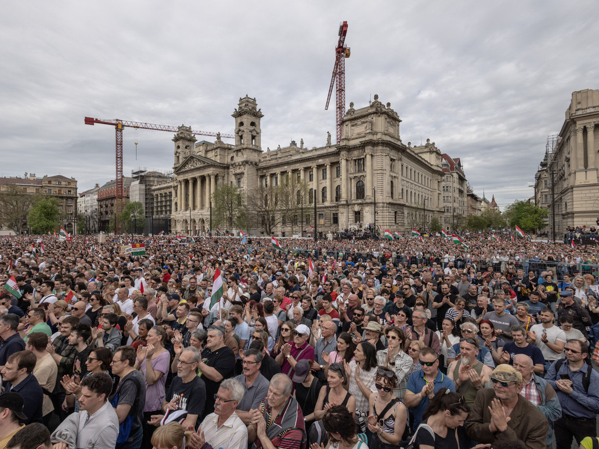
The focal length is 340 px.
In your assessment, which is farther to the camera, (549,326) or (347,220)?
(347,220)

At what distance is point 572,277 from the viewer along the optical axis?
40.1ft

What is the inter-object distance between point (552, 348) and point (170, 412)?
18.8 ft

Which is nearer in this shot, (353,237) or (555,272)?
(555,272)

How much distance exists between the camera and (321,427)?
3.49 meters

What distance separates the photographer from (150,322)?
5.45 m

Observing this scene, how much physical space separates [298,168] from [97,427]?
6174cm

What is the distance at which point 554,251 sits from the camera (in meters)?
18.8

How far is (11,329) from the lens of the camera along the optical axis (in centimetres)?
504

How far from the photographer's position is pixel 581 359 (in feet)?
13.9

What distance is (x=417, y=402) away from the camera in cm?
389

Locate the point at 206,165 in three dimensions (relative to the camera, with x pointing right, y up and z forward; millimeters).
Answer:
(-19574, 12476, 71482)

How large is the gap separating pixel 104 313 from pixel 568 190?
49.3 meters

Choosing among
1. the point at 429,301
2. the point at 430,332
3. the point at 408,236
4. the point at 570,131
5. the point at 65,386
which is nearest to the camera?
the point at 65,386

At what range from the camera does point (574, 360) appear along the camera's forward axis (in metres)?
4.28

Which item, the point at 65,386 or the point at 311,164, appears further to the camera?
the point at 311,164

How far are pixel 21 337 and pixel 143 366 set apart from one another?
265cm

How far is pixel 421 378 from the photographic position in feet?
13.4

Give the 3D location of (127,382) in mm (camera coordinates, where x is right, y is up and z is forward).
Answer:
(-1888, -1732, 3713)

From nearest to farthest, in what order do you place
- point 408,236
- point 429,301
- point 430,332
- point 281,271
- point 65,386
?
point 65,386
point 430,332
point 429,301
point 281,271
point 408,236

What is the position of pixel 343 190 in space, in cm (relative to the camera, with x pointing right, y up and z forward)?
(685, 529, 5374)

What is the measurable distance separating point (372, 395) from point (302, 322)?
2.82 meters

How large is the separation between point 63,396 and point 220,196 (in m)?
57.4
